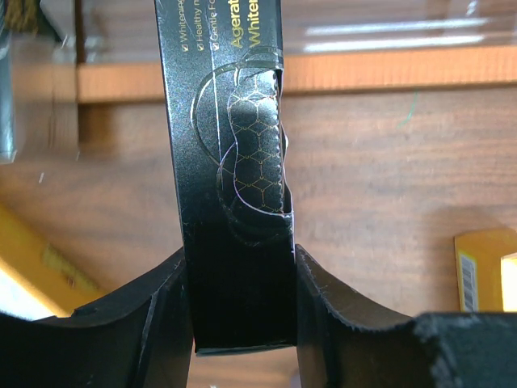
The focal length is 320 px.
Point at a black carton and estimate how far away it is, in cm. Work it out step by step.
Location: (220, 46)
Endpoints: (176, 177), (283, 170)
Size in pixels = √((283 − 176)² + (177 − 170)²) = 107 px
Physical size ≈ 3.7 cm
Depth = focal length × physical size ÷ size in pixels = 320 × 3.7 ÷ 107 = 11.1 cm
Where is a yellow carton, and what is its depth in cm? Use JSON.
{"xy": [485, 252], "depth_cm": 18.8}
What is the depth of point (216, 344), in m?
0.117
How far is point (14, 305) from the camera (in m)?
0.189
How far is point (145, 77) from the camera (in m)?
0.186
